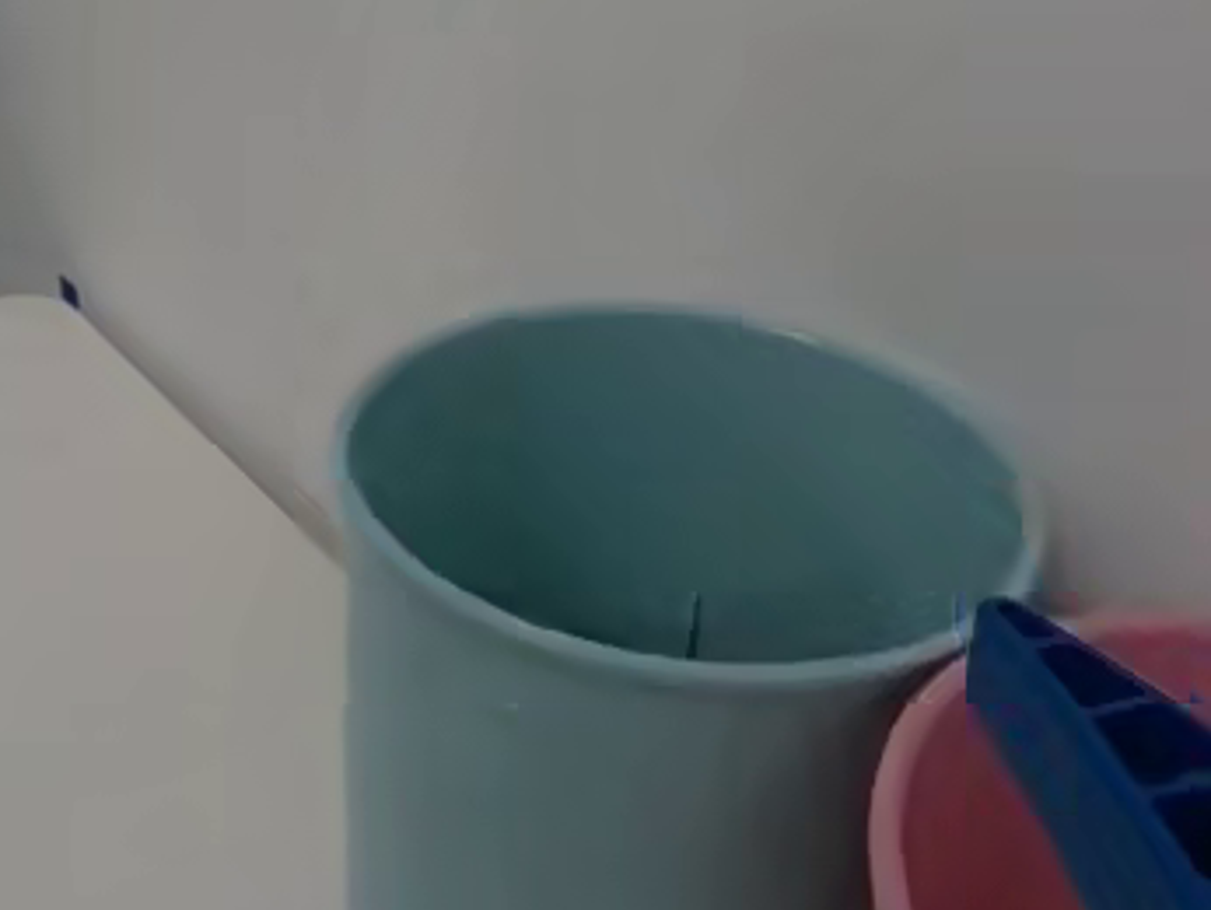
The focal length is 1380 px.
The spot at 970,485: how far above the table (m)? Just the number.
0.209
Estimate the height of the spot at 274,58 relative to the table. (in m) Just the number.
0.221
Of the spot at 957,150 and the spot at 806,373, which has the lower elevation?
spot at 806,373
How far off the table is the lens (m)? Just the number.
0.387
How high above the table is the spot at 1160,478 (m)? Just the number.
0.224
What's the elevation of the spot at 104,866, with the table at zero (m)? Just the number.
0.000
